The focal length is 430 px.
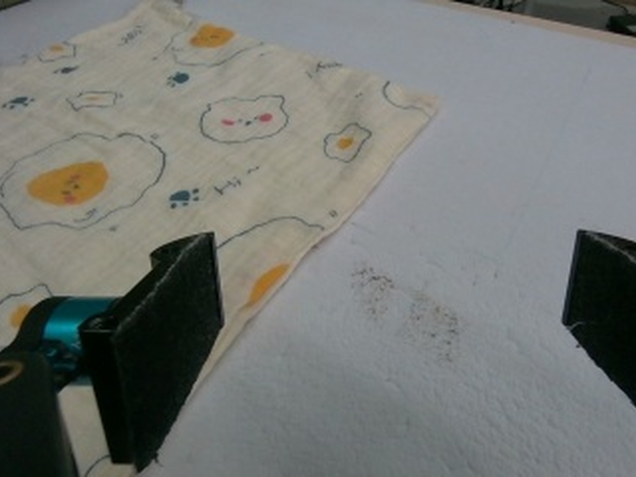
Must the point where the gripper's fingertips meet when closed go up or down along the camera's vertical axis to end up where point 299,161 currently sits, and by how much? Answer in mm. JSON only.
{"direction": "up", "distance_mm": 49}

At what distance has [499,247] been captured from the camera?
0.18m

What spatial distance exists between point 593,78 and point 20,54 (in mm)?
417

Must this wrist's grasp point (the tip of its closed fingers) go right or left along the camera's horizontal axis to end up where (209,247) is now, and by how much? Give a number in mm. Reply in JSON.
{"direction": "left", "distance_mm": 42}

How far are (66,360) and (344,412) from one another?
0.09m

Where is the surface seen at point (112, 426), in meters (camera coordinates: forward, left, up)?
(0.068, 0.031, -0.029)

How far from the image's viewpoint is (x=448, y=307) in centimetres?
16.5

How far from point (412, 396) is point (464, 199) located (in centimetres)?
10.3

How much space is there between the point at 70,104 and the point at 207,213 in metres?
0.15

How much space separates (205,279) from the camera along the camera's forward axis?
0.330 ft

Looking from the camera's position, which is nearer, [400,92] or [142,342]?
[142,342]

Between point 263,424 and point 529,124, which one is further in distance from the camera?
point 529,124

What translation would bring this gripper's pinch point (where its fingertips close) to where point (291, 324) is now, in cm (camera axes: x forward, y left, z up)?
(5.3, 2.6, -2.4)

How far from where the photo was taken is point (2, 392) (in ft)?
0.19

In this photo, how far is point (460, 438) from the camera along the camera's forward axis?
0.435 feet

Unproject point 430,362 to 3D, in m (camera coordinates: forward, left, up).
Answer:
(0.150, -0.040, -0.044)

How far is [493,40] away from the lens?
0.32 metres

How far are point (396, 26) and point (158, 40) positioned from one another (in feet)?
0.62

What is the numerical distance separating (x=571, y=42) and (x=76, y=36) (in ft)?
1.27

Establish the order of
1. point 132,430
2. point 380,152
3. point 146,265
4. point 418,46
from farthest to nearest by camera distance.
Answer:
point 418,46 > point 380,152 > point 146,265 > point 132,430

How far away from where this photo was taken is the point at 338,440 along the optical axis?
13.5cm

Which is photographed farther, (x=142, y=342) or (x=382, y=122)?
(x=382, y=122)

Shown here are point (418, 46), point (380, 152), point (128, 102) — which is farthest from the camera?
point (418, 46)

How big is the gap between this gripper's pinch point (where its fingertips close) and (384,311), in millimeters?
58

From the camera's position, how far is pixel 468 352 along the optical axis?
0.15 m

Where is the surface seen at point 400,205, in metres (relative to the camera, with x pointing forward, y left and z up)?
(0.205, -0.040, 0.016)

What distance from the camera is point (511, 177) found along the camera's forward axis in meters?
0.21
